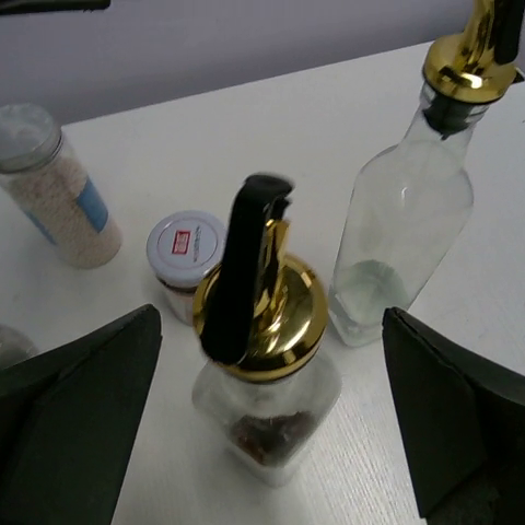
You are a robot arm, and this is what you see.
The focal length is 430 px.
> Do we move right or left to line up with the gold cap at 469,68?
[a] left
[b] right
b
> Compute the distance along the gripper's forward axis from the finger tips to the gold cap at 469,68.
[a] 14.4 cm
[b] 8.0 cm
b
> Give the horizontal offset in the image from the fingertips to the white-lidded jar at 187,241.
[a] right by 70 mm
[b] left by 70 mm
b
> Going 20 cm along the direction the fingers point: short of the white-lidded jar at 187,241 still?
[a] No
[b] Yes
a
